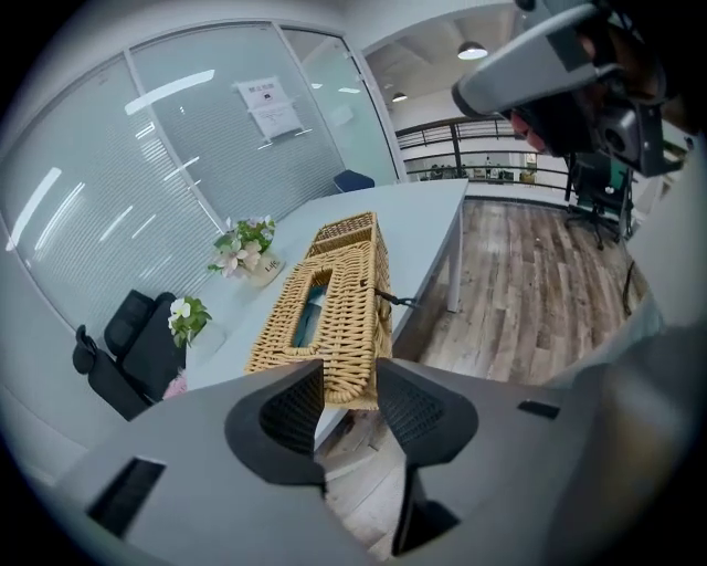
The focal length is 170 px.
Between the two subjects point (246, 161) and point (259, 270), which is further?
point (246, 161)

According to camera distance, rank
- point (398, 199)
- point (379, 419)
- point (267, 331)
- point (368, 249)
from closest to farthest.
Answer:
point (267, 331) < point (368, 249) < point (398, 199) < point (379, 419)

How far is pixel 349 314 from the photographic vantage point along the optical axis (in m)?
0.149

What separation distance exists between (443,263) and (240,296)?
1.324 m

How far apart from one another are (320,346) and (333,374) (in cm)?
2.9

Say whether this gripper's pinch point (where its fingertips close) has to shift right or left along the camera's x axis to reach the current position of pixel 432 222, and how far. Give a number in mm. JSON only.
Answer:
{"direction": "right", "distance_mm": 180}

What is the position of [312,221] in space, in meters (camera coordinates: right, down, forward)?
(-0.181, -0.263, 0.716)

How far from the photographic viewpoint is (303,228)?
69.6cm

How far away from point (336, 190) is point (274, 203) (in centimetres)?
56.7

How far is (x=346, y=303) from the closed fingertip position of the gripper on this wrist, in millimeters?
58

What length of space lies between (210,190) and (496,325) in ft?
5.828

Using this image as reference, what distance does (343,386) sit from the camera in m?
0.099

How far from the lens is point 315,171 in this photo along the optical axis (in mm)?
1141

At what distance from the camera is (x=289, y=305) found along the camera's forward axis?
18.6 cm

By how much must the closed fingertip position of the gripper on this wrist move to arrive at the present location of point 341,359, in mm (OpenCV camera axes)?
(-16, 11, 16)

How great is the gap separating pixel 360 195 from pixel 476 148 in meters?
1.903

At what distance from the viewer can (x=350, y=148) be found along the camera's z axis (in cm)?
139.5

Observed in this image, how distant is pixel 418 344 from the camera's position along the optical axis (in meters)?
0.889

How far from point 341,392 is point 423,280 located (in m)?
0.218

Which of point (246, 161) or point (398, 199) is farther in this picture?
point (246, 161)

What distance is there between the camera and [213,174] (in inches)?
26.73

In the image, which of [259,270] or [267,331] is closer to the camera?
[267,331]

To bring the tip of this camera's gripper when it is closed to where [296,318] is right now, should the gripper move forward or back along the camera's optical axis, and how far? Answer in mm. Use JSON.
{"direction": "forward", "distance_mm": 57}

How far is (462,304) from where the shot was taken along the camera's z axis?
0.937 meters

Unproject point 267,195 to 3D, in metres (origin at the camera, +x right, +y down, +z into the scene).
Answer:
(-0.545, -0.550, 0.943)

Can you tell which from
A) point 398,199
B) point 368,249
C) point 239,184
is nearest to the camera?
point 368,249

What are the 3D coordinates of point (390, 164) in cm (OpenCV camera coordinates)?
(49.7, -151.5, 189.3)
